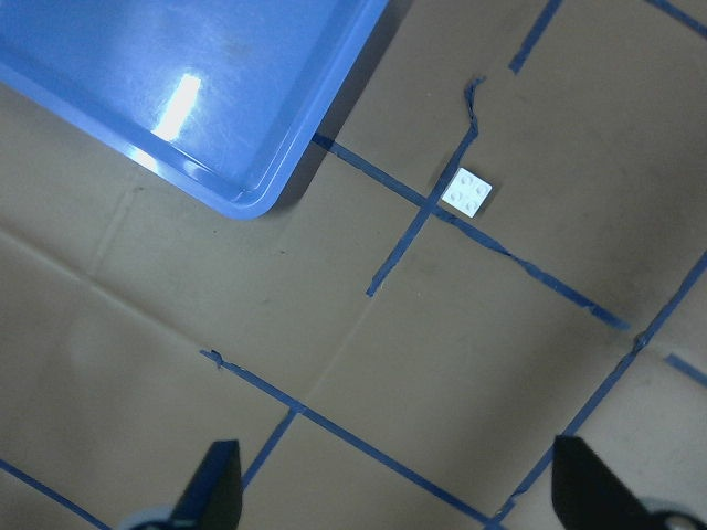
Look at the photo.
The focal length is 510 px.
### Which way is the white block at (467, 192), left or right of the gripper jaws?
right

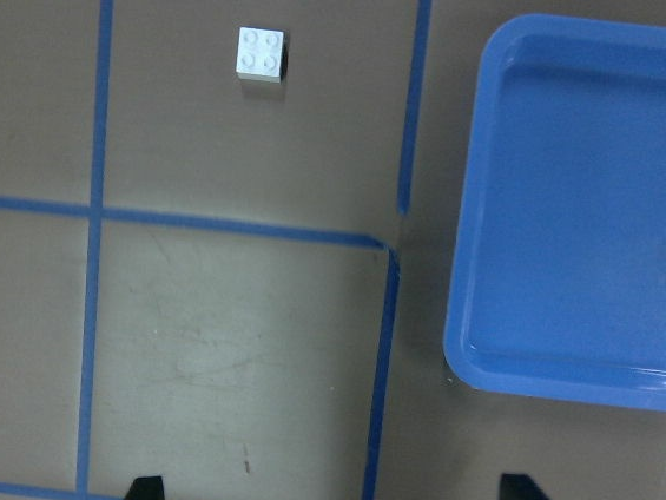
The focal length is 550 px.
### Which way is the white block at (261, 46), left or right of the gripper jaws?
left

